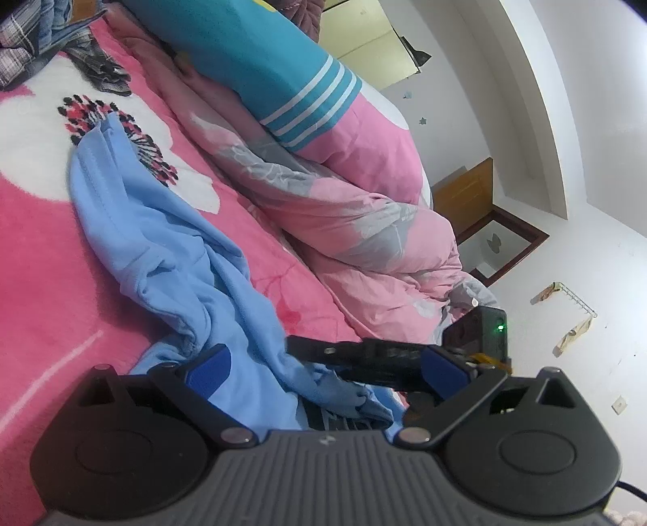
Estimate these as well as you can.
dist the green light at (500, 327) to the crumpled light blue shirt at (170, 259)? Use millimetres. 268 mm
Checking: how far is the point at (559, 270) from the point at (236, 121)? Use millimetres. 2538 mm
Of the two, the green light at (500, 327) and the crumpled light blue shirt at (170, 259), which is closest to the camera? the crumpled light blue shirt
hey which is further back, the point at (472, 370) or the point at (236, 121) the point at (236, 121)
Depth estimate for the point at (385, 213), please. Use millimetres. 532 mm
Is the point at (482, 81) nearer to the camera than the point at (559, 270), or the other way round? the point at (559, 270)
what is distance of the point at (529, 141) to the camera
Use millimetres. 2403 mm
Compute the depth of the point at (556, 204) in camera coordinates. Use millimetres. 2210 mm
